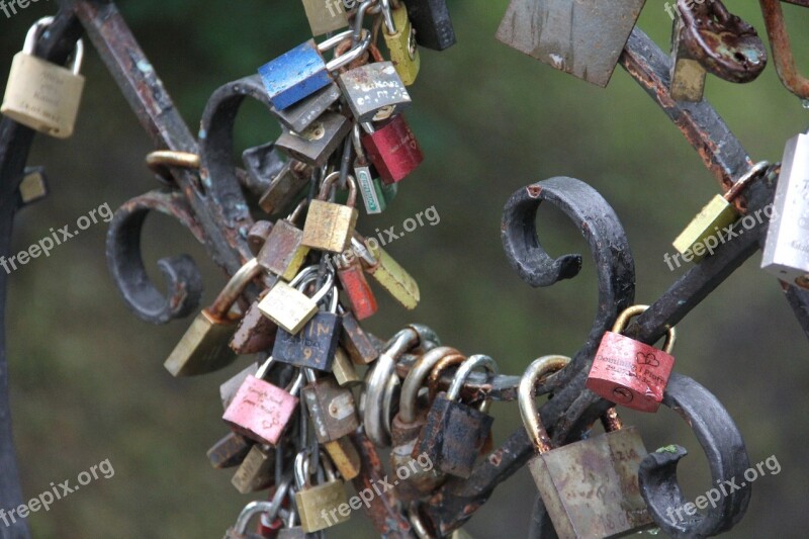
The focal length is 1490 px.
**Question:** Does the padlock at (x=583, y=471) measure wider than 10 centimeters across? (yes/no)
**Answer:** no

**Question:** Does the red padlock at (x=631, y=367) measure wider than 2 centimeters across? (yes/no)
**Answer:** yes

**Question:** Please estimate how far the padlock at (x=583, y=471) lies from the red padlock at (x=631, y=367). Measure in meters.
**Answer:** Approximately 0.064 meters.

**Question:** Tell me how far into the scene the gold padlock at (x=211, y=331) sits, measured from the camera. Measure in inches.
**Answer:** It's roughly 34.4 inches from the lens.

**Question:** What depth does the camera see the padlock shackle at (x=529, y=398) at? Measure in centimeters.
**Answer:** Somewhere near 72.4 centimeters.

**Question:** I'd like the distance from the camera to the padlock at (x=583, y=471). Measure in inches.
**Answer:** Maybe 27.9 inches.

